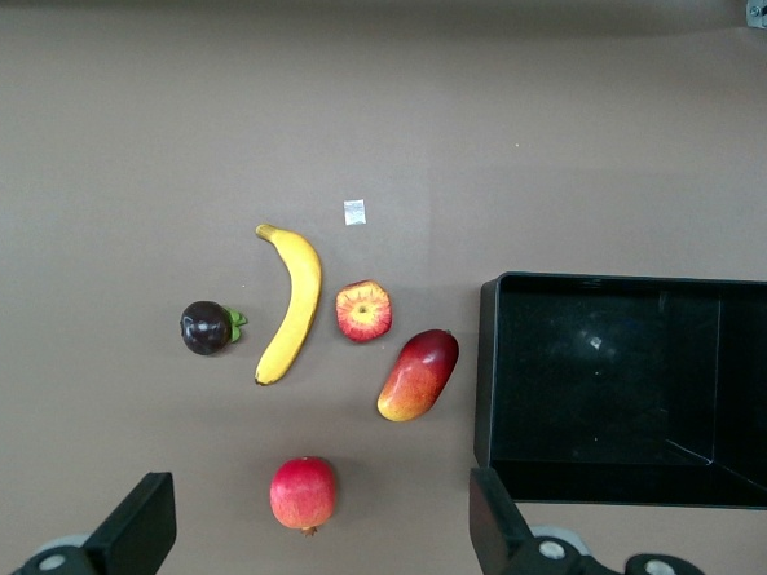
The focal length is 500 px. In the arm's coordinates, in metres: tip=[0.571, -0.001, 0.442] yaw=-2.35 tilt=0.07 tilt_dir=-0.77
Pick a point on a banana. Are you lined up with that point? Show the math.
Banana: at (296, 253)
Going straight down, the gripper lands at: (349, 340)
Error right in the image: about -0.059 m
Error up in the image: about 0.101 m
Image right, in the arm's axes = (cos(yaw), sin(yaw)) = (cos(-2.35), sin(-2.35)) = (-0.703, -0.711)
Image up, in the arm's axes = (-sin(yaw), cos(yaw)) = (0.711, -0.703)
Move = error right * image right + error up * image up = -0.059 * (-0.703, -0.711) + 0.101 * (0.711, -0.703) = (0.113, -0.029) m
New position = tip + move = (0.571, -0.001) + (0.113, -0.029) = (0.684, -0.030) m
Length of the move = sqrt(0.113^2 + (-0.029)^2) = 0.117 m
Lined up (within 0.02 m)? 0.117 >= 0.02, so no
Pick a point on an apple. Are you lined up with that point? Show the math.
Apple: at (362, 303)
Going straight down, the gripper lands at: (349, 340)
Error right in the image: about 0.016 m
Error up in the image: about 0.042 m
Image right, in the arm's axes = (cos(yaw), sin(yaw)) = (cos(-2.35), sin(-2.35)) = (-0.703, -0.711)
Image up, in the arm's axes = (-sin(yaw), cos(yaw)) = (0.711, -0.703)
Move = error right * image right + error up * image up = 0.016 * (-0.703, -0.711) + 0.042 * (0.711, -0.703) = (0.019, -0.041) m
New position = tip + move = (0.571, -0.001) + (0.019, -0.041) = (0.590, -0.042) m
Length of the move = sqrt(0.019^2 + (-0.041)^2) = 0.045 m
Lined up (within 0.02 m)? 0.045 >= 0.02, so no
